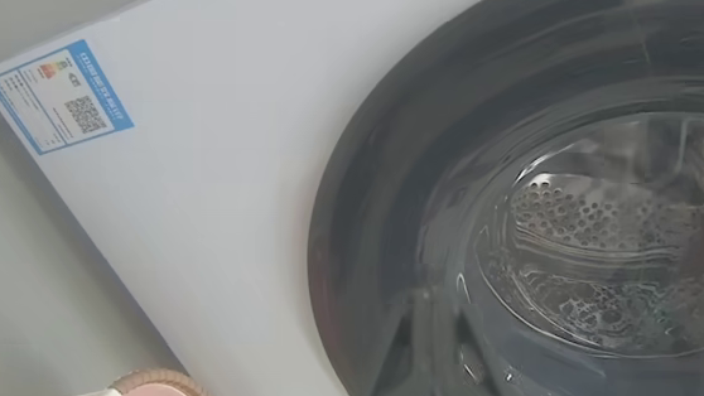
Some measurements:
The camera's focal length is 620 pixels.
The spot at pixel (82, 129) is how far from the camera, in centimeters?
51 cm
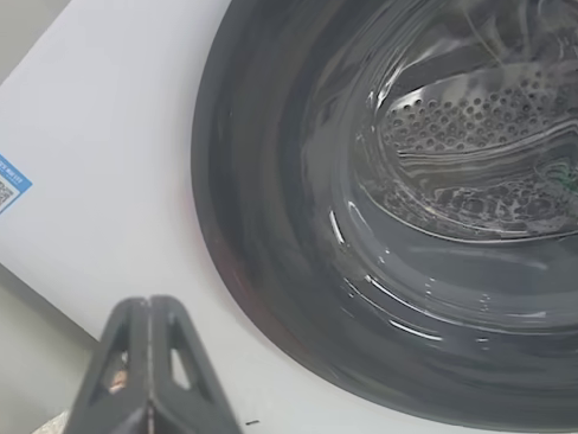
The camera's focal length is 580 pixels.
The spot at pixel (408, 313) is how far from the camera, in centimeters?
48 cm
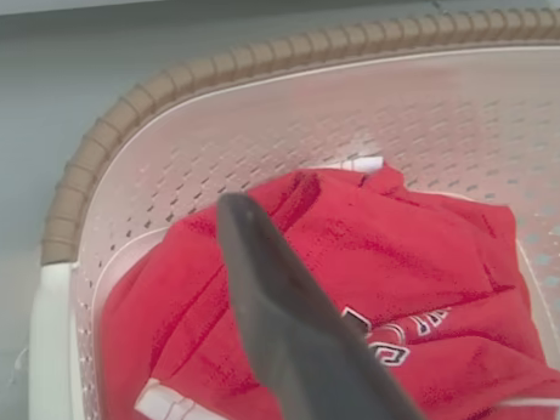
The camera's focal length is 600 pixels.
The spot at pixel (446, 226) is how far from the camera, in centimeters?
27 cm
